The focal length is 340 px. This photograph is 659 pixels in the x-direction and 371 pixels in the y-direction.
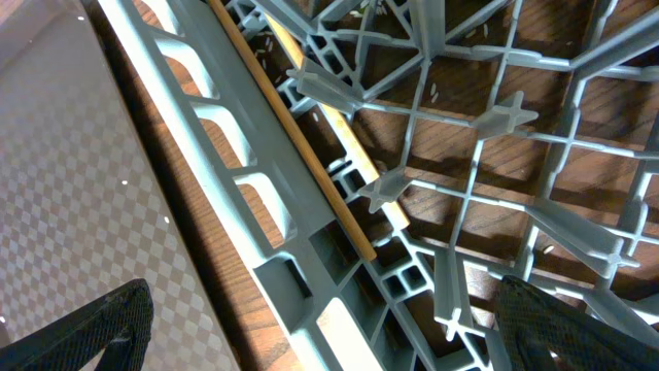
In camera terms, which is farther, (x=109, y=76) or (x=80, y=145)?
(x=80, y=145)

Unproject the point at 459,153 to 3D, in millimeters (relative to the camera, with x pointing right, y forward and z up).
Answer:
(79, 198, 18)

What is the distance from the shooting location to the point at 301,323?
0.13 metres

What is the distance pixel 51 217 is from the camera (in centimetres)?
31.8

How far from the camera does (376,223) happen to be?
21.3 cm

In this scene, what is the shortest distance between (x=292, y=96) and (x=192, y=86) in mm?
95

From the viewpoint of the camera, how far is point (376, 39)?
0.615 feet

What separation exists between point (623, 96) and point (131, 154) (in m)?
0.33

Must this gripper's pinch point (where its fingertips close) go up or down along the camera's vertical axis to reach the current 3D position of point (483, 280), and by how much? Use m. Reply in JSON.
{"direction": "down", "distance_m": 0.024}

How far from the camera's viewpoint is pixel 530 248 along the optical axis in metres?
0.17

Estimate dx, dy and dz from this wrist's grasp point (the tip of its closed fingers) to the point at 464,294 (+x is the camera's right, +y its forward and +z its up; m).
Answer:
(0.058, 0.044, -0.011)

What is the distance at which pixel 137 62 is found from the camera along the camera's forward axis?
14.3cm

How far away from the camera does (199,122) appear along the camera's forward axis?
0.472 feet

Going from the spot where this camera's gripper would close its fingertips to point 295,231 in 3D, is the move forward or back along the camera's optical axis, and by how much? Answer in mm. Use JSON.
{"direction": "forward", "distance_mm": 71}

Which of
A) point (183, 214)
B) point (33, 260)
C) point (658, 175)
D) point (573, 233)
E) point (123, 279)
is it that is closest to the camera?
point (573, 233)

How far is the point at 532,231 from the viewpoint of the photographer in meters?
0.17

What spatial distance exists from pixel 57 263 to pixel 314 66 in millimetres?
342

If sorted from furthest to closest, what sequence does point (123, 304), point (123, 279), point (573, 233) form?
1. point (123, 279)
2. point (573, 233)
3. point (123, 304)

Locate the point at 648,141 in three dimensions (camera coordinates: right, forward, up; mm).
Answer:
(151, 156, 20)

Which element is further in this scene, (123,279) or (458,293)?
(123,279)

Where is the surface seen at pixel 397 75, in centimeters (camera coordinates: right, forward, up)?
(4.0, 18.8, 6.1)

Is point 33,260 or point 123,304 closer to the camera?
point 123,304

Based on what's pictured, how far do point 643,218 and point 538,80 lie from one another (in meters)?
0.08

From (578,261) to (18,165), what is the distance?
1.545 feet

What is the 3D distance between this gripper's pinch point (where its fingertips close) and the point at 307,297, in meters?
0.06

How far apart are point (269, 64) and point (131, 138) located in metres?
0.14

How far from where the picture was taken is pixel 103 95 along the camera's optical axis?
0.28m
